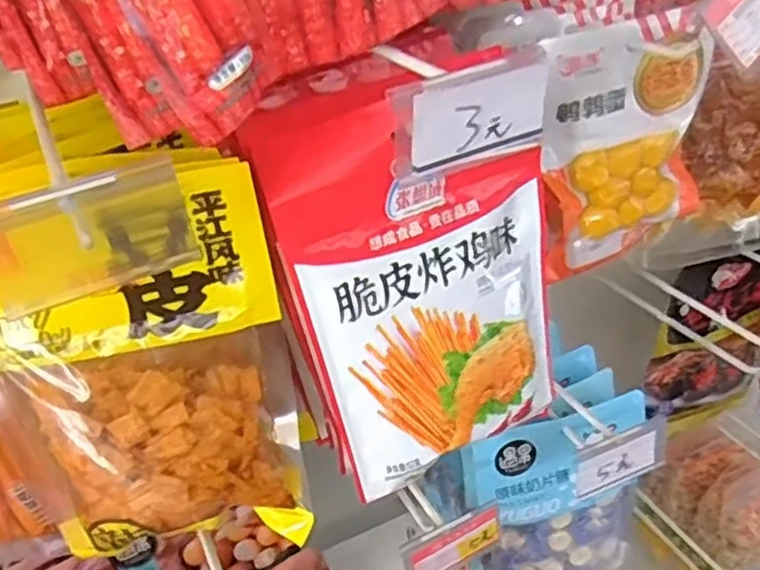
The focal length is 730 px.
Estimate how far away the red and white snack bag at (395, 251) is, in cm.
45.1
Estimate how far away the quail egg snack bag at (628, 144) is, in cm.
48.3
